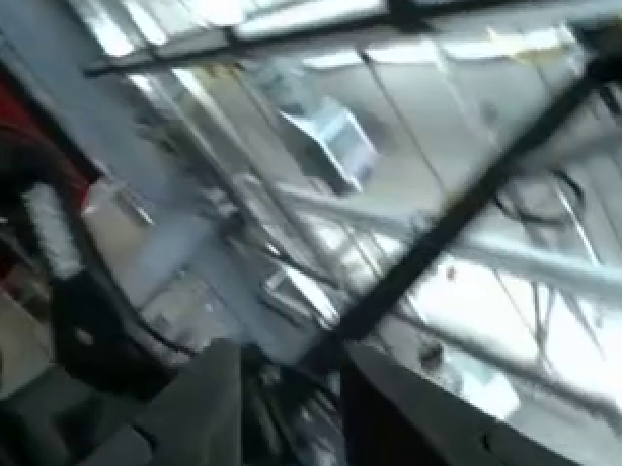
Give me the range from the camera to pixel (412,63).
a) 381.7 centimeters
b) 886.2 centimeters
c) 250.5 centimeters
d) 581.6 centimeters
a
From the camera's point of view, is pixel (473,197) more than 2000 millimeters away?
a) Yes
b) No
b
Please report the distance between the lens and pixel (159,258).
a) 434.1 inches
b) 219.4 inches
b
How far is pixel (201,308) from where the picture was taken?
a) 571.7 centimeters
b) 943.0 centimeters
a
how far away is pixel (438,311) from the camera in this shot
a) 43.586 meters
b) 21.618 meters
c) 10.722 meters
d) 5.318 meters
d
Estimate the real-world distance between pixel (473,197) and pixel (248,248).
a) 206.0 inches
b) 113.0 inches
a
